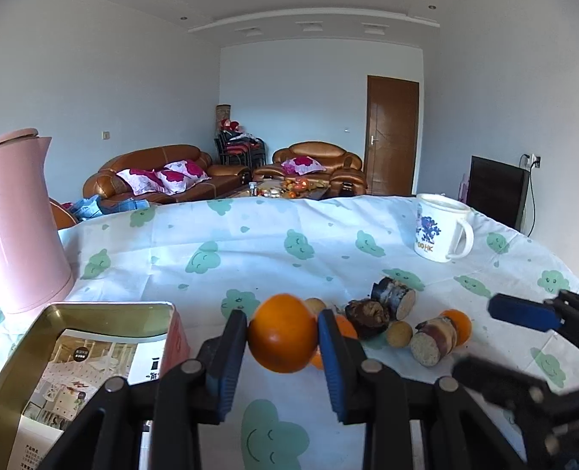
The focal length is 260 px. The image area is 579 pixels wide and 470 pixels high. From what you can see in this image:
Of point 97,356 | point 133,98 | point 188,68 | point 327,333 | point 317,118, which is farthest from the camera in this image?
point 317,118

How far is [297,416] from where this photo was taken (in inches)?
5.85

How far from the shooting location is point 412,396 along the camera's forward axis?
2.48 inches

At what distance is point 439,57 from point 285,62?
2492mm

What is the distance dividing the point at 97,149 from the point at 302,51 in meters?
3.48

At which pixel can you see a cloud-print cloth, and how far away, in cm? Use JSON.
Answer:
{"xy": [272, 437], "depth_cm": 13.1}

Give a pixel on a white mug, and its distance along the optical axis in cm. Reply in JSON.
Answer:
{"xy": [440, 230], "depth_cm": 36.1}

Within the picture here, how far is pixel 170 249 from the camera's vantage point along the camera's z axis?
355 millimetres

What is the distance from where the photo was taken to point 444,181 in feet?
9.61

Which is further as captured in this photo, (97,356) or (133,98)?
(133,98)

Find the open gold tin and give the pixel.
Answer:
(3,395)

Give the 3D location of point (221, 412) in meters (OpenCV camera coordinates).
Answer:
(-0.020, 0.053, 0.063)

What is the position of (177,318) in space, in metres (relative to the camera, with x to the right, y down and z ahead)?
(-0.088, 0.065, 0.184)

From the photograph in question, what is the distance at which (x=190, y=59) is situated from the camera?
318.8 centimetres

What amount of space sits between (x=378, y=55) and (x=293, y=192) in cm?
331.3

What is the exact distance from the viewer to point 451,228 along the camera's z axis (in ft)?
1.16

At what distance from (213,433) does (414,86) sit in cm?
472.4

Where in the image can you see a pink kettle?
[12,224]

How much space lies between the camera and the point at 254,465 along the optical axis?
110 mm

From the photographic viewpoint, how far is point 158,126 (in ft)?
9.59
